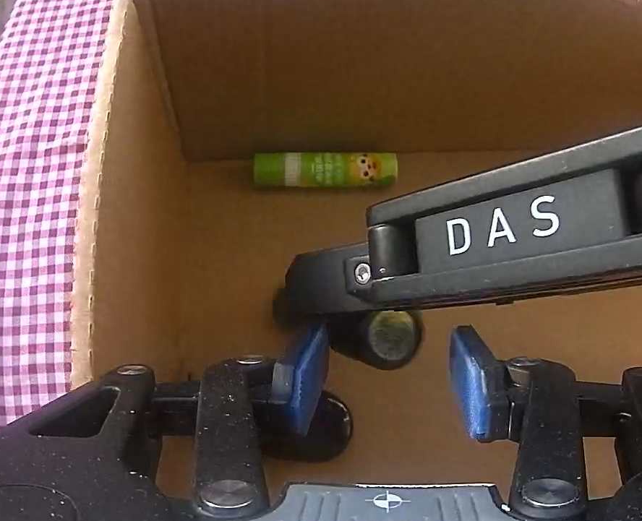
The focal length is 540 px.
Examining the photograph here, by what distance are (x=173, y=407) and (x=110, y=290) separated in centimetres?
4.3

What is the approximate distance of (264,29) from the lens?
17.1 centimetres

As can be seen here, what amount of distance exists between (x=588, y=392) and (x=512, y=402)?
15 millimetres

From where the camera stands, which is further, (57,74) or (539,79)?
(57,74)

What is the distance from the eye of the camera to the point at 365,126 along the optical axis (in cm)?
22.4

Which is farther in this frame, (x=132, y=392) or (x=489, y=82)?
(x=489, y=82)

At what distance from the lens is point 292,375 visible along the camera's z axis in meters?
0.107

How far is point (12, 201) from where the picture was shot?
9.07 inches

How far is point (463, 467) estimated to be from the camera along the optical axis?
20.5 cm

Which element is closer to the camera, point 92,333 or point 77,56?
point 92,333

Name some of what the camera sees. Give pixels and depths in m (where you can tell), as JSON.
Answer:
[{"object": "open cardboard box", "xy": [461, 74], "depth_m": 0.197}, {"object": "purple-and-white checked cloth", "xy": [20, 168], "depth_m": 0.236}, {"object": "small green tube", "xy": [325, 171], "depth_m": 0.229}, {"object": "black cylindrical bottle", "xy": [385, 337]}]

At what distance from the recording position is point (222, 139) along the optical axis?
0.225m

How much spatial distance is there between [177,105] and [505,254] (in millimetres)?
157

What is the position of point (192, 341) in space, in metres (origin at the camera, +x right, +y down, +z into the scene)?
(-0.052, 0.033, 0.213)

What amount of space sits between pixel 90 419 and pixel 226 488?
0.035 metres

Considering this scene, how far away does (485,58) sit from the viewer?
19.0cm

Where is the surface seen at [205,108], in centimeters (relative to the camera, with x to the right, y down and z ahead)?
(-4.6, -5.9, 20.5)

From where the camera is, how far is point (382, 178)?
0.233 m
